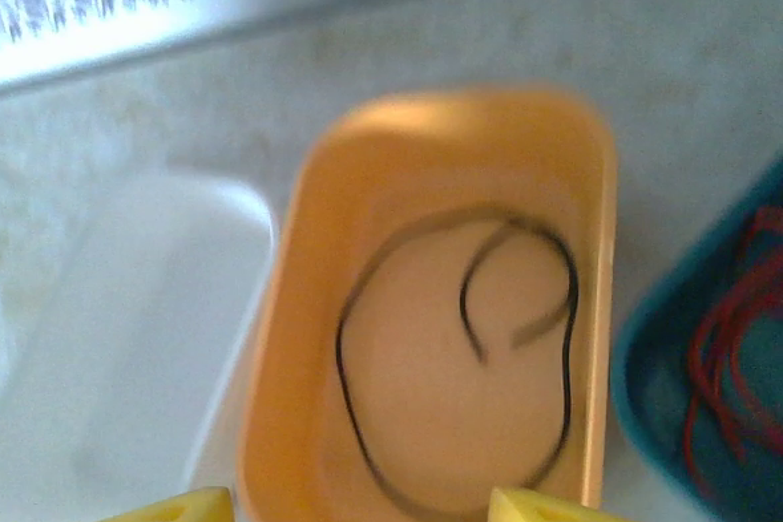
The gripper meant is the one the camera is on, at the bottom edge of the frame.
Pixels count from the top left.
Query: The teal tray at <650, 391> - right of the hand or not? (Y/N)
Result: Y
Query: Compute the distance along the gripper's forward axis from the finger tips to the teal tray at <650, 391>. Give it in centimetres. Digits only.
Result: 14.4
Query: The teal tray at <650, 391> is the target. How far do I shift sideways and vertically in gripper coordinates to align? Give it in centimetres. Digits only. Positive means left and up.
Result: -14.3, -7.1
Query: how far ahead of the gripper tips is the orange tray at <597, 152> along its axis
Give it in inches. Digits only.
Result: 7.3
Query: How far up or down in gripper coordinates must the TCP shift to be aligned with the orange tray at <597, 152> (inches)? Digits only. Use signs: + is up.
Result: 1.4
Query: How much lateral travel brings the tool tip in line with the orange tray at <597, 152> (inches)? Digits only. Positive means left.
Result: -4.4
